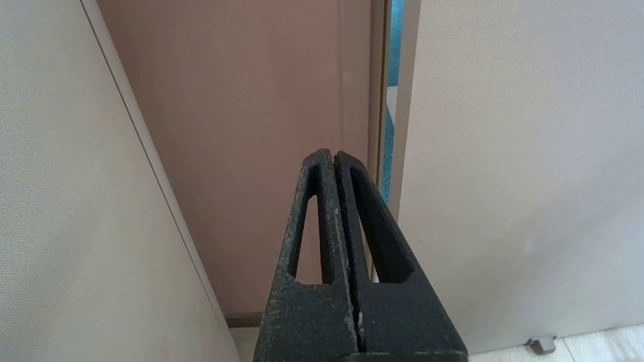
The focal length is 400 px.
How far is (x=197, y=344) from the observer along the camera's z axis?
0.62 m

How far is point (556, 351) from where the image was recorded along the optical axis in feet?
2.68

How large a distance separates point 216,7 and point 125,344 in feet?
1.31

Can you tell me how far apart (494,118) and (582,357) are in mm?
624

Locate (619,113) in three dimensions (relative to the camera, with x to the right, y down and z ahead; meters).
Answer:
(0.337, -0.077, 0.474)

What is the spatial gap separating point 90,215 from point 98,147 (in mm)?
71

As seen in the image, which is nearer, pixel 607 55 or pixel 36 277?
pixel 36 277

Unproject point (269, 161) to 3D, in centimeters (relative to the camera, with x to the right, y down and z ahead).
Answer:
(-8.6, -3.1, 64.8)

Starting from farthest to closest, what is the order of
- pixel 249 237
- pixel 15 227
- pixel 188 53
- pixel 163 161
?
pixel 249 237 → pixel 163 161 → pixel 188 53 → pixel 15 227

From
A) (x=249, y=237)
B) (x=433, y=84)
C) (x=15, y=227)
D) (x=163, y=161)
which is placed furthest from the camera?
(x=249, y=237)

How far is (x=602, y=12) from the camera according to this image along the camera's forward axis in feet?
1.28

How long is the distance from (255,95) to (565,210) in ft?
1.51

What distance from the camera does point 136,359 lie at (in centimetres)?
42.2

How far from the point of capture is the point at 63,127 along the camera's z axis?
0.33 meters

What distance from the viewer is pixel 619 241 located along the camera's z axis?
25.15 inches

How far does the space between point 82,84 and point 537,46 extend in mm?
443

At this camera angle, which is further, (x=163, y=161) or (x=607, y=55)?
(x=163, y=161)

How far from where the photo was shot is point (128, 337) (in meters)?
0.41

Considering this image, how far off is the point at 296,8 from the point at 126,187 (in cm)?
29.6

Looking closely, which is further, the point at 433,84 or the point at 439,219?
the point at 439,219

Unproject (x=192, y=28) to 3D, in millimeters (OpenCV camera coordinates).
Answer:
(-166, -195, 500)

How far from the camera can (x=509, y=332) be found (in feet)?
2.58

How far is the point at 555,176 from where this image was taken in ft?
1.73
